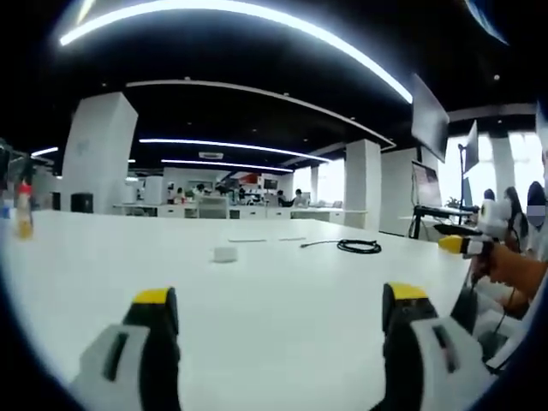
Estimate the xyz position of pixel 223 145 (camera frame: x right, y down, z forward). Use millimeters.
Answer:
(-1670, -1830, 5183)

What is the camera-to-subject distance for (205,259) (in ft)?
1.27

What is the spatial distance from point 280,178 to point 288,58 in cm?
460.1

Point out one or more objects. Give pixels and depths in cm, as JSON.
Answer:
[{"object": "white tabletop", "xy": [257, 300], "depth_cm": 23.7}, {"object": "small white charger adapter", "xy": [225, 253], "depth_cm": 38.8}]

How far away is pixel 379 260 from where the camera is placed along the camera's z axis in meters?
0.41

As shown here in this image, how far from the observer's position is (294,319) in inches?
7.56

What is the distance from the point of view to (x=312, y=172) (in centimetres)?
603.3

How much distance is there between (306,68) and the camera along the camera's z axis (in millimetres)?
2073

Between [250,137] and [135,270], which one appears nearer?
[135,270]

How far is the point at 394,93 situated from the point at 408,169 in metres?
2.59

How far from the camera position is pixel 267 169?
20.482 feet

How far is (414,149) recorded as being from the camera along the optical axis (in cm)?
382.0

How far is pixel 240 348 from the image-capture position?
0.437 ft

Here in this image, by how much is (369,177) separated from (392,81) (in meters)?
2.79

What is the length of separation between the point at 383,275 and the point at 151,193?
270.1 cm

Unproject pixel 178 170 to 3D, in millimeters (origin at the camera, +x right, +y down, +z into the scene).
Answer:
(-3417, -1197, 5506)

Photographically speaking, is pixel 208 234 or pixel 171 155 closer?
pixel 208 234

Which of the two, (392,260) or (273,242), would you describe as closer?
(392,260)
